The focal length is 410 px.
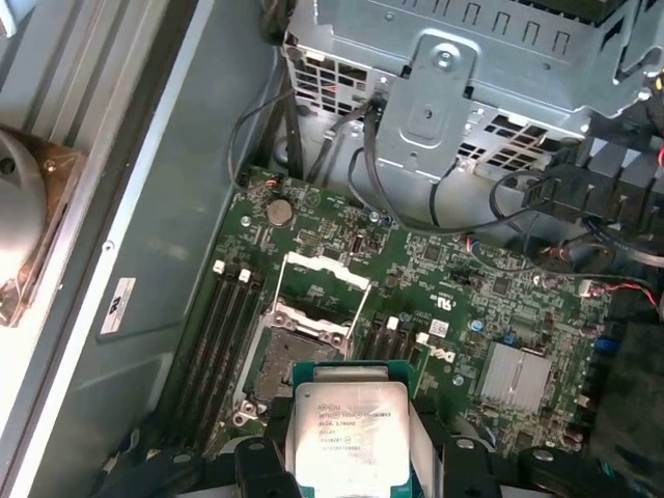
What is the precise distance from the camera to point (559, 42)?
0.807ft

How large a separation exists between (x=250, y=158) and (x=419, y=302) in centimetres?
17.7

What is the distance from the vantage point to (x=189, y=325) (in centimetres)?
31.9

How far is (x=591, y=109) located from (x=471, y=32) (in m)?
0.09

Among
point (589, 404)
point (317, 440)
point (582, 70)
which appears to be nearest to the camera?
point (317, 440)

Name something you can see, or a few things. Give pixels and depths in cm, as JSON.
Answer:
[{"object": "board", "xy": [498, 301], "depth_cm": 31.6}, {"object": "motherboard", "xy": [467, 301], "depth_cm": 31.7}, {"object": "cpu", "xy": [344, 437], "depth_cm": 15.2}]

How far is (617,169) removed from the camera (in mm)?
245

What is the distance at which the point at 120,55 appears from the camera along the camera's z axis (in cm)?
35.7

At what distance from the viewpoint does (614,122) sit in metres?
0.24

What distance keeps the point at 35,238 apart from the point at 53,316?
211 mm

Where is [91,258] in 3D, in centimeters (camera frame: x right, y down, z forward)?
(-10.1, 0.2, 17.4)

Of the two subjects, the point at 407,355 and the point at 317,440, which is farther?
the point at 407,355

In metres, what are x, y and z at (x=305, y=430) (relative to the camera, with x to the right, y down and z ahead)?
(-0.009, 0.065, 0.152)

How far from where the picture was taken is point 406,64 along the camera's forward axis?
0.25 metres

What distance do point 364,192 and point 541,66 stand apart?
0.15 m

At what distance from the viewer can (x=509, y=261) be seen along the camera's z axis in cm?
31.9

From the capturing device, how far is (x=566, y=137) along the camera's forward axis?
0.25 metres

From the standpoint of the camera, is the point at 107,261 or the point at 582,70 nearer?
the point at 107,261
